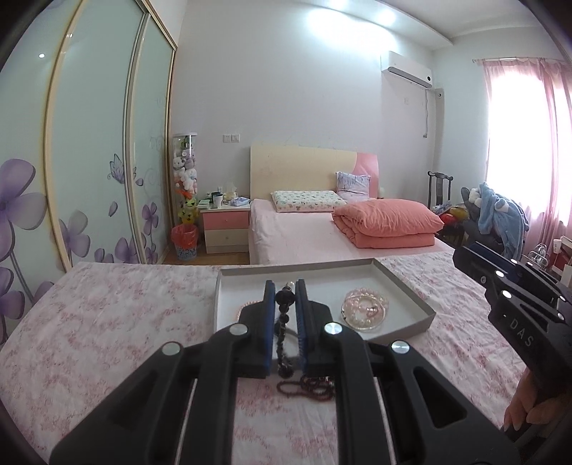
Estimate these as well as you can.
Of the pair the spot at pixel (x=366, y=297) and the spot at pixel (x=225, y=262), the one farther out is the spot at pixel (x=225, y=262).
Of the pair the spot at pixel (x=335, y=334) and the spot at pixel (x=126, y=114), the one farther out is the spot at pixel (x=126, y=114).
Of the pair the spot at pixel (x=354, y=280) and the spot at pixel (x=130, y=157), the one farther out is the spot at pixel (x=130, y=157).
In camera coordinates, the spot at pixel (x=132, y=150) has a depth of 47.2 in.
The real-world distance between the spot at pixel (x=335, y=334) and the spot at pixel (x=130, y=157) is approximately 64.9 in.
